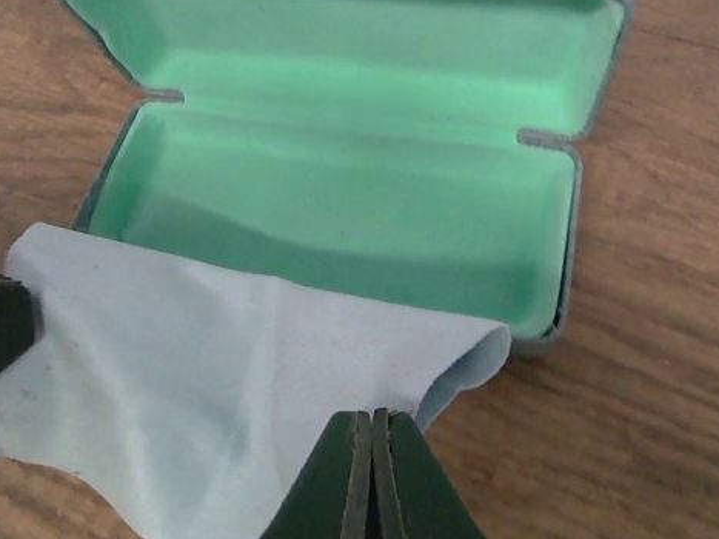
The z-distance from the camera to the surface at 331,39 is 18.2cm.
Between the surface at 250,197 and the surface at 105,425, the lens is nearest to the surface at 105,425.
The estimated depth of the surface at 3,148 from the camera is 24.7cm.
The 3D distance between the surface at 388,122 and the surface at 159,387 comes to 11.4cm.
